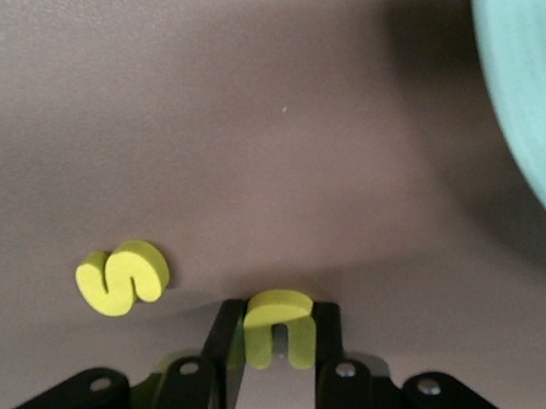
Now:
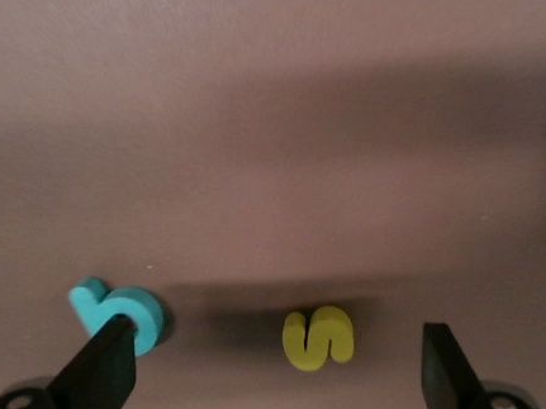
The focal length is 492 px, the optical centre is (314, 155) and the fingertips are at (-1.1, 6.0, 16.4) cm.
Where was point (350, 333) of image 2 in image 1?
[151, 267]
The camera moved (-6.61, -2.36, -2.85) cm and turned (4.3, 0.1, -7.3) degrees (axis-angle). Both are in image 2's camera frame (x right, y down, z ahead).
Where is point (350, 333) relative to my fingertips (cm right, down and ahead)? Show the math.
In image 1: (151, 267)
Lens distortion: small
Corrected for the turn = (151, 267) rotated by (-4.3, -0.1, 7.3) degrees = (131, 284)
Disparity in x = 131 - 350 = -219 px
Pixels from centre = 131 - 314 = -183 px
Depth = (focal length * move right - pixels from centre * move ahead) / disparity = (492 * (-6.61) - (-183) * (-2.85)) / (-219) = (-3252.12 - 521.55) / (-219) = -3773.67 / (-219) = 17.2 cm
Right of the camera = (x - centre x) * depth / focal length = (350 - 314) * 17.2 / 492 = 1.3 cm
Down from the camera = (y - centre y) * depth / focal length = (333 - 155) * 17.2 / 492 = 6.2 cm
Offset = (right, down, depth) - fingertips = (1.3, 6.2, 17.2) - (-1.1, 6.0, 16.4) = (2.4, 0.2, 0.8) cm
Between the fingers? maybe
